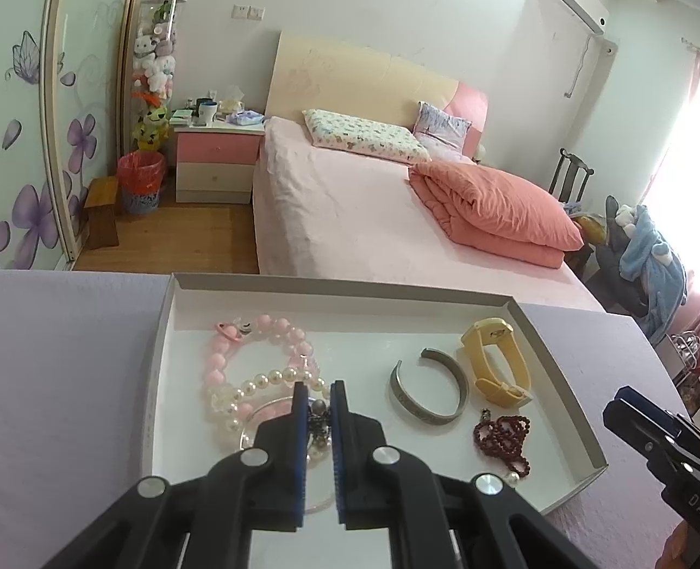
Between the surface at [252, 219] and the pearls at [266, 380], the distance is 163.9 cm.
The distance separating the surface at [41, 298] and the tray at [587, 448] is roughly 48.9 cm.
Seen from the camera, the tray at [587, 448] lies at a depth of 21.2 cm.
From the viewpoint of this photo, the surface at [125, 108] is 140.1 cm away.
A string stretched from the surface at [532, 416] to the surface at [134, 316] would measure 34.7 cm.
